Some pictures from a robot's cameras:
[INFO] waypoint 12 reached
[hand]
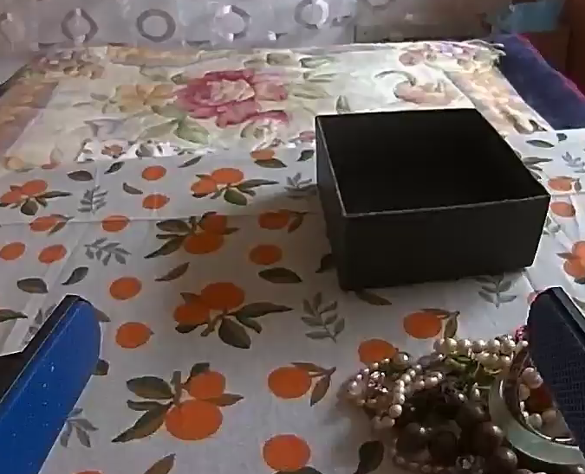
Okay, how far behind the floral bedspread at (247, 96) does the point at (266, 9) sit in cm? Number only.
84.8
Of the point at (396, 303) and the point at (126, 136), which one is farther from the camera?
point at (126, 136)
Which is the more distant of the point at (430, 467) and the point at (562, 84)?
point at (562, 84)
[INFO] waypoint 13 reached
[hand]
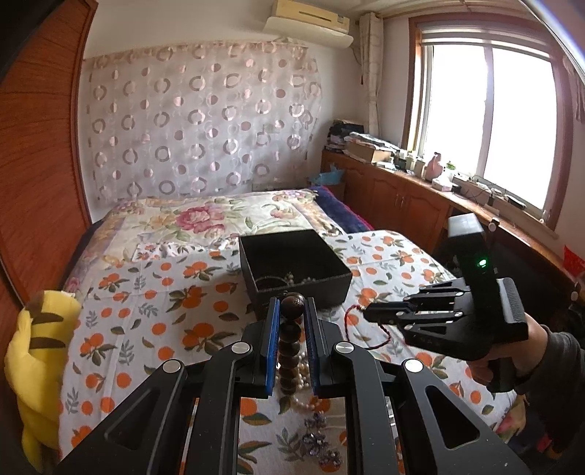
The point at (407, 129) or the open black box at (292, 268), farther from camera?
point at (407, 129)
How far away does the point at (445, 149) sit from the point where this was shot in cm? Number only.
144.7
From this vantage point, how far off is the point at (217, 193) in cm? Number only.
205.8
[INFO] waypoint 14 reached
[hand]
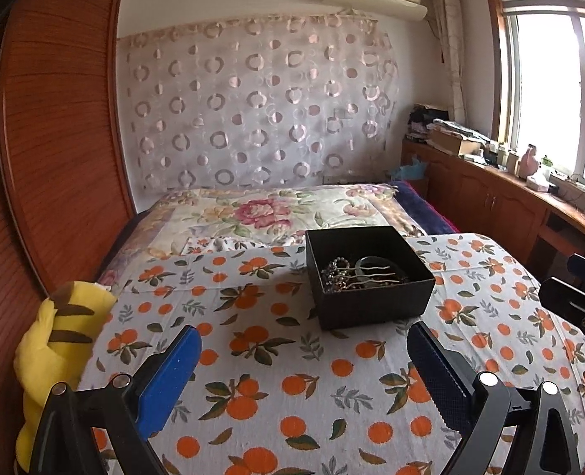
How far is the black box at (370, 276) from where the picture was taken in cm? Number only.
29.1
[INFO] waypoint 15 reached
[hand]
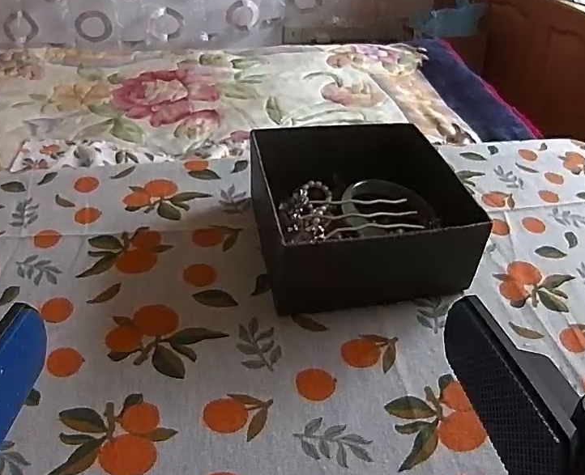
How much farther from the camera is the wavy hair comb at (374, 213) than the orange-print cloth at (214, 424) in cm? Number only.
8.5
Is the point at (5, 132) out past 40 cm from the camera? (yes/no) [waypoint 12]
yes
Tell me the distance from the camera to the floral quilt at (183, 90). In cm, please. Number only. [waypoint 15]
115.1
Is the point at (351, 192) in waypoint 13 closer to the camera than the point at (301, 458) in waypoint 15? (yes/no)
no
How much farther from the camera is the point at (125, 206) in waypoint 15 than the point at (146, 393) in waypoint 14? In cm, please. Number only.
30.4
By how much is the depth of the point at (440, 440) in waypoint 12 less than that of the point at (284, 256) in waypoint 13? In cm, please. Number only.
15.2
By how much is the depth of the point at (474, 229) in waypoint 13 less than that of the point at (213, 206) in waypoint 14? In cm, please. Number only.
114.6
